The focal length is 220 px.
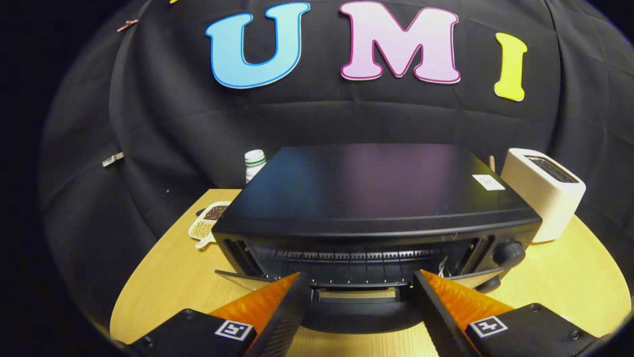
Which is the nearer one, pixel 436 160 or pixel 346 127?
pixel 436 160

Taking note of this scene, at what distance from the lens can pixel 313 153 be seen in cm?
33.4

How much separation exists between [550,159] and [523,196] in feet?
0.50

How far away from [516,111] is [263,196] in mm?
859

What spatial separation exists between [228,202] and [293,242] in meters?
0.42

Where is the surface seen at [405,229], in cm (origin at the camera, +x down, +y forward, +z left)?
(4.6, 15.9, -6.8)

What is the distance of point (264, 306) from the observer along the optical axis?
98 millimetres

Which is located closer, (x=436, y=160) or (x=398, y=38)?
(x=436, y=160)

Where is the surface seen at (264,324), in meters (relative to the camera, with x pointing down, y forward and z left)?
(0.076, 0.080, 0.029)

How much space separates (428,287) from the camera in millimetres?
103

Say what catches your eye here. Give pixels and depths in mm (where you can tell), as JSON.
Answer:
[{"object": "black toaster oven", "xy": [370, 194], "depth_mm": 213}, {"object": "wooden table", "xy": [561, 285]}, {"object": "white bottle", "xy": [255, 164], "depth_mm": 380}, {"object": "white pop-up toaster", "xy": [543, 190], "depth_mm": 246}, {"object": "wire rack", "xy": [357, 257]}]

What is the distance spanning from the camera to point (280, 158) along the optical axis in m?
0.33

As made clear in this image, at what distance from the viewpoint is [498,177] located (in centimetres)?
21.0

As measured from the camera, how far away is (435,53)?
488mm

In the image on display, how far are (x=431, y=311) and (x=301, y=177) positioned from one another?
0.21 meters

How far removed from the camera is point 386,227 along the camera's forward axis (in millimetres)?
165

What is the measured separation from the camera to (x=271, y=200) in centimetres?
22.4

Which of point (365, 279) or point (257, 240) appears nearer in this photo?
point (257, 240)
